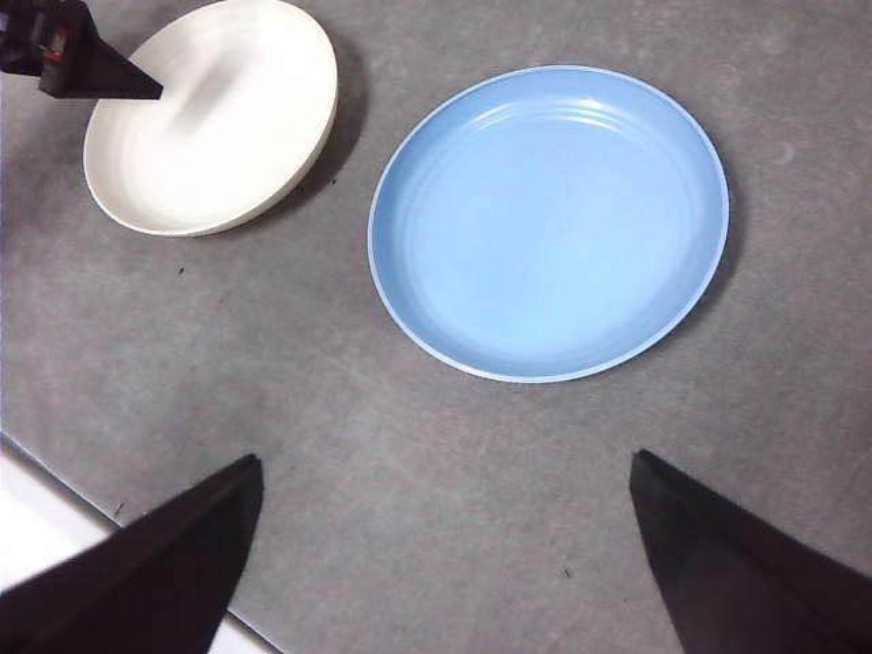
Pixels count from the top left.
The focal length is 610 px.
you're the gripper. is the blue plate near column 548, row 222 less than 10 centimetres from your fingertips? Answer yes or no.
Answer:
no
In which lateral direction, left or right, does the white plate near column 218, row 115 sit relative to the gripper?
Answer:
left
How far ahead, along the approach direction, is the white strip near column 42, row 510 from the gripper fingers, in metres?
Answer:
0.211 metres
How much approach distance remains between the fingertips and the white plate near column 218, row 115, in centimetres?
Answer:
37.6 centimetres
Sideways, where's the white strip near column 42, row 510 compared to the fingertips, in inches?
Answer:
left: 9.9 inches
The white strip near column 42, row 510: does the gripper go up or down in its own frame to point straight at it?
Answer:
down
